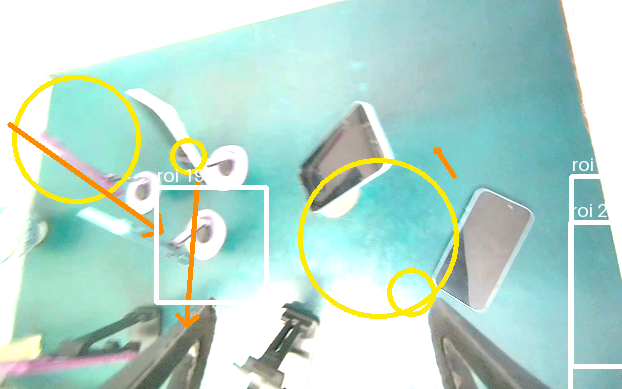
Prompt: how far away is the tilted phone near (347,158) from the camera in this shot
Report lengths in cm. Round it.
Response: Approx. 26 centimetres.

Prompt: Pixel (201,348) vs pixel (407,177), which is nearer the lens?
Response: Pixel (201,348).

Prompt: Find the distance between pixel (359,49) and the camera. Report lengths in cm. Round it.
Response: Approx. 40 centimetres.

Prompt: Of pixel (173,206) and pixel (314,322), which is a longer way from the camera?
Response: Pixel (173,206).

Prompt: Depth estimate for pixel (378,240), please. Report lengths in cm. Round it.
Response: Approx. 34 centimetres.

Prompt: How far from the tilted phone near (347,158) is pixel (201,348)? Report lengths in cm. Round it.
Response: Approx. 21 centimetres.

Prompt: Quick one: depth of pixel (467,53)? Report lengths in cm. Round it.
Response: Approx. 35 centimetres.

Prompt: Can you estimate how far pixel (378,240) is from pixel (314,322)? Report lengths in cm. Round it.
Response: Approx. 16 centimetres.

